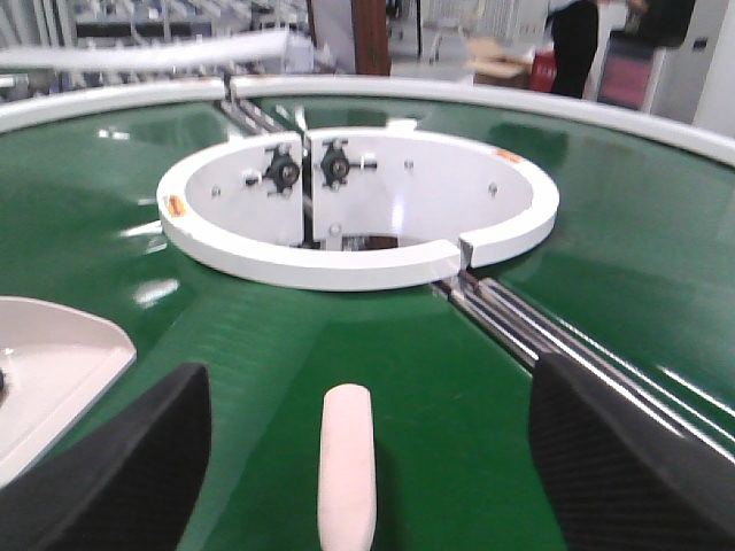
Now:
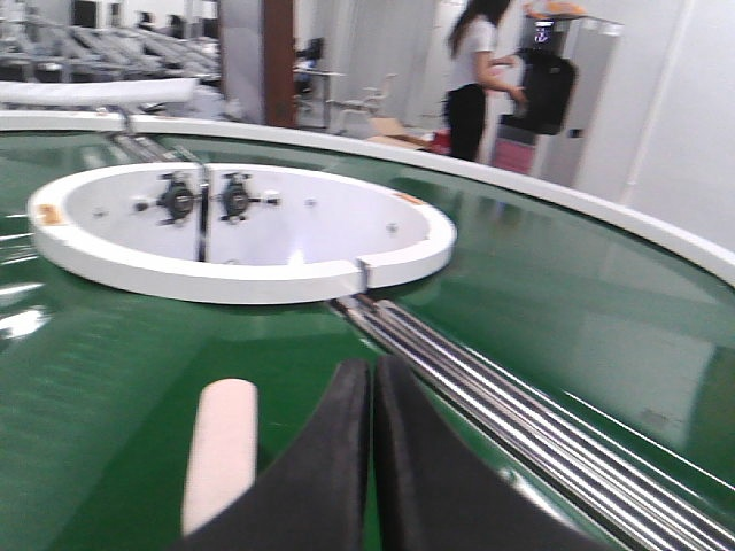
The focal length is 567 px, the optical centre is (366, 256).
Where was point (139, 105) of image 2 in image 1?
[237, 61]
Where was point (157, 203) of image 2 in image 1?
[265, 176]
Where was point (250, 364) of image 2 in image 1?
[363, 354]
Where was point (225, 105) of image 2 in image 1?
[317, 54]
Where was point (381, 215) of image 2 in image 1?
[481, 176]
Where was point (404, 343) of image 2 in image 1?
[508, 327]
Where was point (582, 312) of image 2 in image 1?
[699, 284]
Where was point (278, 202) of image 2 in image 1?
[377, 166]
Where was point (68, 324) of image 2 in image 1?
[202, 314]
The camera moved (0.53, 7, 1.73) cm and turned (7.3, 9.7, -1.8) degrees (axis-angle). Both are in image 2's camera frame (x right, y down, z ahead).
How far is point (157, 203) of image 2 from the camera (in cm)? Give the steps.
In image 1: (265, 176)
Lens distortion: small
With the camera's turn undone = (265, 176) rotated by (-7.3, -9.7, 1.8) degrees = (165, 242)
Disparity in y = 242 - 203 = 39 px
Pixels from centre = 242 - 256 = -14 px
Depth = (focal length * move down - pixels from centre * move ahead) / disparity = (567 * 7 - (-14) * 1.73) / 39 = (3969 - (-24.22)) / 39 = 3993.22 / 39 = 102.4 cm
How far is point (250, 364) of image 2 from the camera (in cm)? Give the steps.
In image 1: (363, 354)
Lens distortion: small
With the camera's turn undone = (363, 354) rotated by (-7.3, -9.7, 1.8) degrees = (260, 431)
Disparity in y = 431 - 364 = 67 px
Pixels from centre = 431 - 256 = 175 px
Depth = (focal length * move down - pixels from centre * move ahead) / disparity = (567 * 7 - 175 * 1.73) / 67 = (3969 - 302.75) / 67 = 3666.25 / 67 = 54.7 cm
